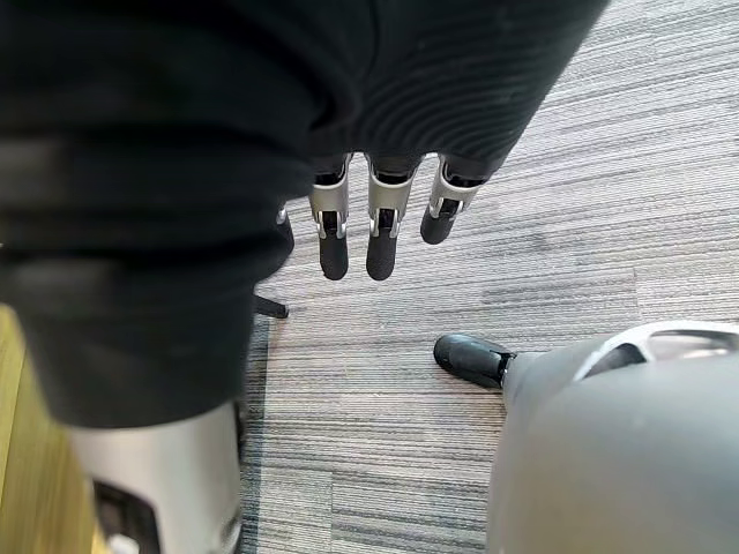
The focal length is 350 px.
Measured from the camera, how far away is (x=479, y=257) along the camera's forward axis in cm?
55.0

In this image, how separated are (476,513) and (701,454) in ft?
1.588

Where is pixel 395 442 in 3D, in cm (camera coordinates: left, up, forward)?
(-5.6, -23.9, 54.6)

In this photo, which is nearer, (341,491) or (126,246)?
(126,246)

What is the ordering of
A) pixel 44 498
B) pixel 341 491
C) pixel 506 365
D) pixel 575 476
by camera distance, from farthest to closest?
pixel 341 491
pixel 506 365
pixel 44 498
pixel 575 476

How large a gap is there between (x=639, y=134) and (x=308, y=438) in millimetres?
696

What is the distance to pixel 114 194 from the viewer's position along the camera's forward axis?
40 millimetres

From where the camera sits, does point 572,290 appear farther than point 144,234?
Yes

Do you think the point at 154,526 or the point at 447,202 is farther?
the point at 447,202

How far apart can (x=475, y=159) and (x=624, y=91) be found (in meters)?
0.625

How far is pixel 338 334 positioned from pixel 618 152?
1.679 ft

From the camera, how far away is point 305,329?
2.110 feet

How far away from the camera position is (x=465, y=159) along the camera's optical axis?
0.088 m

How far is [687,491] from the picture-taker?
0.092m

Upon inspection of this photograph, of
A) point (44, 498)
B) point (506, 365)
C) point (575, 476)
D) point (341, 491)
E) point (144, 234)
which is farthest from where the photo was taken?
point (341, 491)

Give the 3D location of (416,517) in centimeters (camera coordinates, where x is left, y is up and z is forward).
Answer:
(-8.4, -33.7, 51.4)

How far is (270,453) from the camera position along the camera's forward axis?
24.51 inches

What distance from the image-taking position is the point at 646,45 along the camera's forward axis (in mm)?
518

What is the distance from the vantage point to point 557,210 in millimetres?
521

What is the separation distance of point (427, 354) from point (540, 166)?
343mm

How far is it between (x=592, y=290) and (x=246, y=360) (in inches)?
21.44

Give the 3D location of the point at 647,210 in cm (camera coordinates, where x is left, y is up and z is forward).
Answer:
(-39.8, 11.0, 47.8)

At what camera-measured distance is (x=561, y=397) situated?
15.1 centimetres
